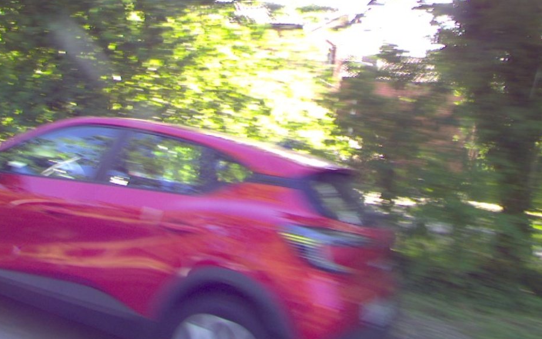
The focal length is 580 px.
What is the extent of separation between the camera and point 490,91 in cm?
735

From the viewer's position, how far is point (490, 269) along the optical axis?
24.5ft

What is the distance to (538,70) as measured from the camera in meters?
7.34

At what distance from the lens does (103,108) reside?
7937 mm

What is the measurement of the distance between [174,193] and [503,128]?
17.2 ft

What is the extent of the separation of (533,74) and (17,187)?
618 cm

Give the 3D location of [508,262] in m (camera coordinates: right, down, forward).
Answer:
(2.66, 0.99, 6.98)

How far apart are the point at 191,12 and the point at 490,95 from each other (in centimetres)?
404

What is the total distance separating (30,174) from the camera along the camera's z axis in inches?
159

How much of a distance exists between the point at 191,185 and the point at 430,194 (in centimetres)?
374

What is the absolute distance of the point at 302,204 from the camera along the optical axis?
3.28 m

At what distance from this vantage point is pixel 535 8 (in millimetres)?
6639

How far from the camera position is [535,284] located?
727 centimetres

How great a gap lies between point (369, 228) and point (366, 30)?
3398 millimetres

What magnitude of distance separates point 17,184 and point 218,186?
1.53m

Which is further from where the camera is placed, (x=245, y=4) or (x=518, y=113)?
(x=245, y=4)

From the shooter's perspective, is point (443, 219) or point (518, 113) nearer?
point (443, 219)

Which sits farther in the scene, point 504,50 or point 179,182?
point 504,50

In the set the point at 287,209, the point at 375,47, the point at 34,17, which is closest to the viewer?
the point at 287,209

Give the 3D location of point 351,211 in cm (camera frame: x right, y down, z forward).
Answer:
(47, 23, 354)

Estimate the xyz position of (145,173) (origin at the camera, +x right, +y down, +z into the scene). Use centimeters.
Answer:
(-80, 2, 361)

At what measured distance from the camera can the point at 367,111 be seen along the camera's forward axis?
6.37 meters

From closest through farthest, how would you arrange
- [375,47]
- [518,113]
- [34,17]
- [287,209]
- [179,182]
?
[287,209], [179,182], [375,47], [518,113], [34,17]
